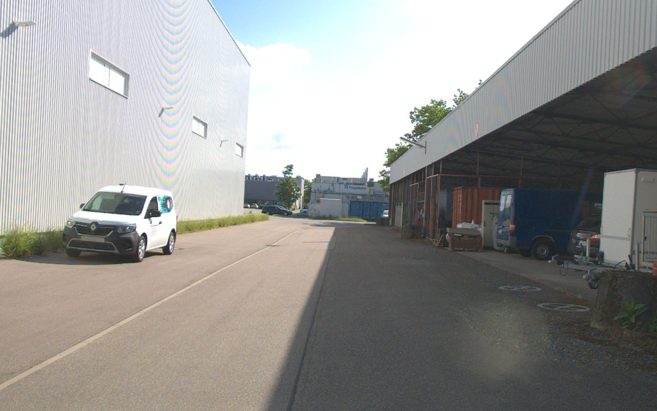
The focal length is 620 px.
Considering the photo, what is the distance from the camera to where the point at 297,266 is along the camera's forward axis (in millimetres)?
16267

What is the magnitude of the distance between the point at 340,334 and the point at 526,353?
219 centimetres

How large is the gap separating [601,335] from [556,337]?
601 millimetres

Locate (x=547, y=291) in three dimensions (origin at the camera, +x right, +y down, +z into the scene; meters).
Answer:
(4.25, 1.59, 12.05)

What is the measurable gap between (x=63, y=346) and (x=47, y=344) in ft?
0.53

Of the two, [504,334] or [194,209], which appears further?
[194,209]

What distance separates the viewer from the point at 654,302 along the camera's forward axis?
779cm

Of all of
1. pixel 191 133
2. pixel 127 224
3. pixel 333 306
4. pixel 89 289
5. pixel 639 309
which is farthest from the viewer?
pixel 191 133

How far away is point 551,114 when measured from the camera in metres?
23.2

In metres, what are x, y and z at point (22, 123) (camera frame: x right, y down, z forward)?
(-9.17, -2.35, 18.71)

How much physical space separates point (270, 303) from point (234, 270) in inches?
199

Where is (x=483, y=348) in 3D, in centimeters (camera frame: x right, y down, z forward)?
(173, 153, 695)

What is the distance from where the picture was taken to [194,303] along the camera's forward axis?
33.0 ft

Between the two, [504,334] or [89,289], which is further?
[89,289]

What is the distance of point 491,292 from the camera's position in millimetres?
11966

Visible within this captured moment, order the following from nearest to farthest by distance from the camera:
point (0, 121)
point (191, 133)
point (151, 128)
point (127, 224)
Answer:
point (127, 224) → point (0, 121) → point (151, 128) → point (191, 133)

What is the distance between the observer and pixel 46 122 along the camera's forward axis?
66.3ft

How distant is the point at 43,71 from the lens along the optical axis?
1992 centimetres

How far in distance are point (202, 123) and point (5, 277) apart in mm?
32189

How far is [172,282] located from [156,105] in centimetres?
2123

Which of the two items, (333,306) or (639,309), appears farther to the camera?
(333,306)

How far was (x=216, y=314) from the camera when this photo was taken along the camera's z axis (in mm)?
9106

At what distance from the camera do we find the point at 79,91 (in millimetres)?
22601
